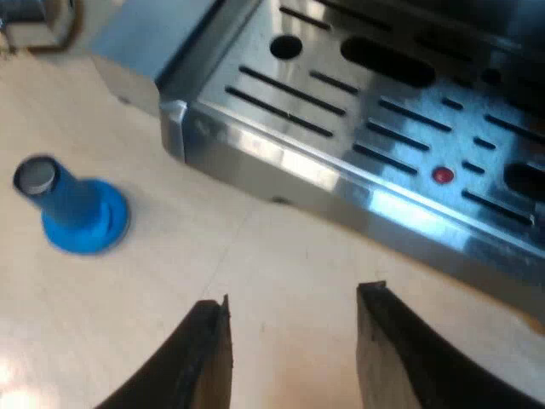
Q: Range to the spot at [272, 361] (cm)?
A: 29.5 centimetres.
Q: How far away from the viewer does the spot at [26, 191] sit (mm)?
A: 262 millimetres.
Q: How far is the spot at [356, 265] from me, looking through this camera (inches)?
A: 12.3 inches.
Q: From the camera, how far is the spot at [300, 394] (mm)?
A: 289 millimetres.
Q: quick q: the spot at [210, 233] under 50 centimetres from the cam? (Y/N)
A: Y.
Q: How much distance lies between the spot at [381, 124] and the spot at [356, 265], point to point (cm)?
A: 8.6 centimetres.
